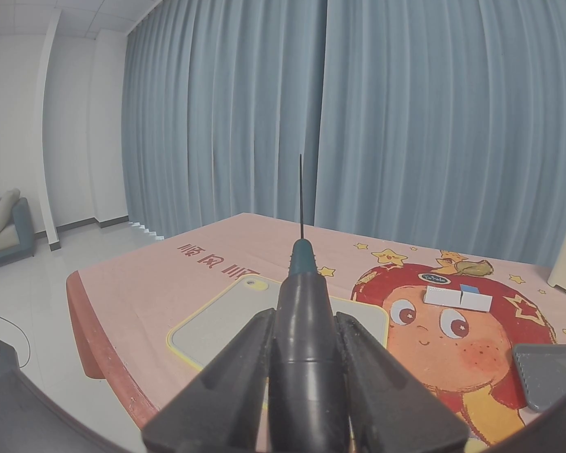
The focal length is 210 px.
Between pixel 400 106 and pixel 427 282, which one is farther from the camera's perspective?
pixel 400 106

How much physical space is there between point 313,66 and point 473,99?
81.9 cm

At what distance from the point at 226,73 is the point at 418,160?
1.416 meters

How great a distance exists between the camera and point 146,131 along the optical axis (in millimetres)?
2036

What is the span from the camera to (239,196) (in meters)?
1.514

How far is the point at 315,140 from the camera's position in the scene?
3.510ft

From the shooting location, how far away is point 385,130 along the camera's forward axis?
91.0 centimetres

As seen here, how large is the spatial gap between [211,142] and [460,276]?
168.5cm

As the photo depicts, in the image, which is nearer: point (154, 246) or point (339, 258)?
point (339, 258)

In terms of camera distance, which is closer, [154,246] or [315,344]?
[315,344]

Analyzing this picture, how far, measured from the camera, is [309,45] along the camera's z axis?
2.953 ft

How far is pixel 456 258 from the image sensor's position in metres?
0.422

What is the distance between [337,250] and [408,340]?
286 mm

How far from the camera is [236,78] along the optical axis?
1226 mm

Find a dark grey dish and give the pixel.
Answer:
[552, 374]

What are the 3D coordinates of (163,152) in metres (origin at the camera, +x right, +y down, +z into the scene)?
(-1.216, -0.711, 1.922)

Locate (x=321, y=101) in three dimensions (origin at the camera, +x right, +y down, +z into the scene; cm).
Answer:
(19.3, -64.6, 97.4)

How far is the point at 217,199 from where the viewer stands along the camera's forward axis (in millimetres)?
1651
